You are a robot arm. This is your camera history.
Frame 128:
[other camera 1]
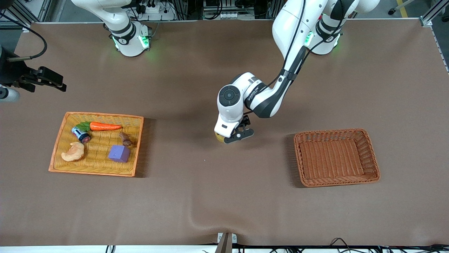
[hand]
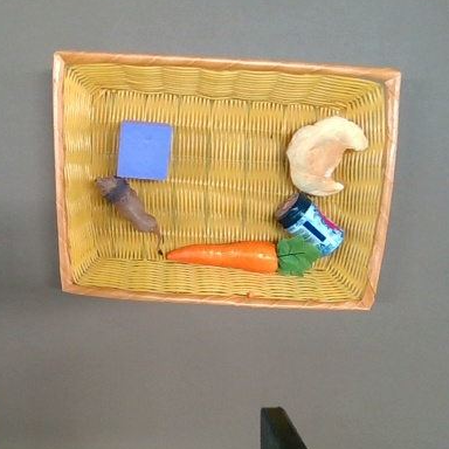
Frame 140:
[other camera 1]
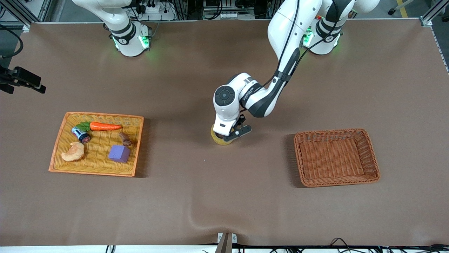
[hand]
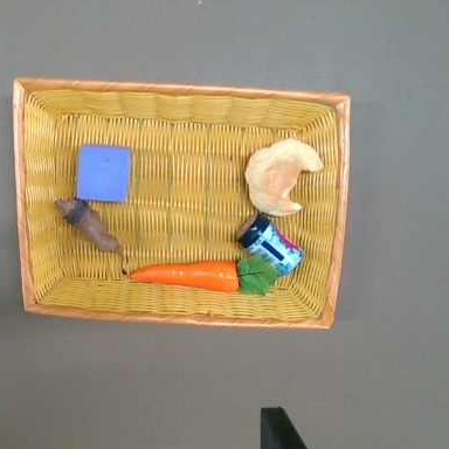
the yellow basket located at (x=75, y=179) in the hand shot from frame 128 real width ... 15.5 inches.
